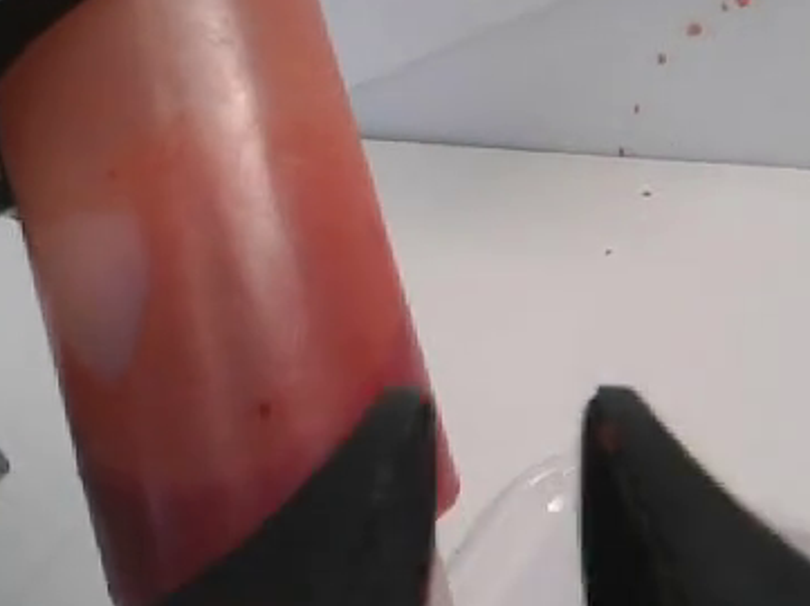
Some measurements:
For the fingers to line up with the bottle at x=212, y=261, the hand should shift 0.044 metres to the left.
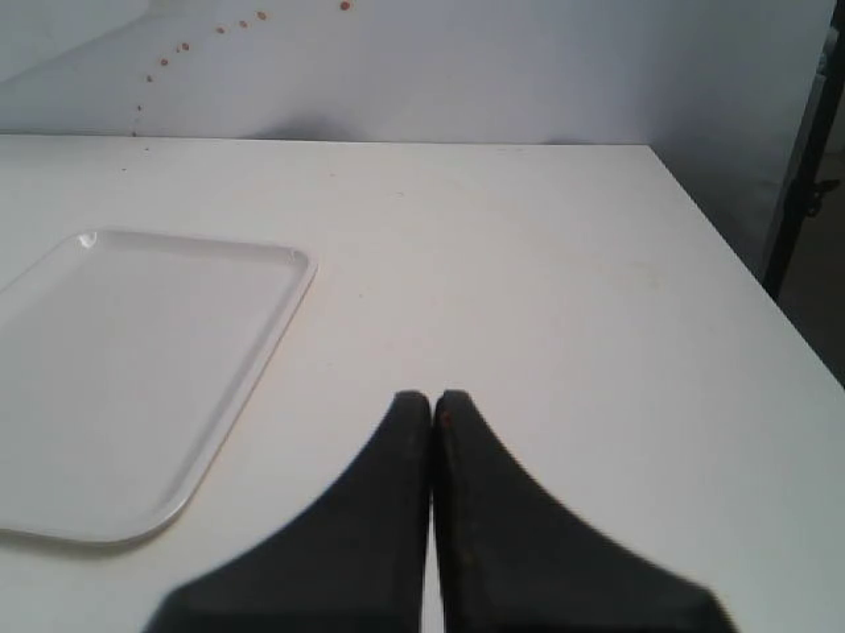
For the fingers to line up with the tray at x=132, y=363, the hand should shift 0.178 metres to the left.
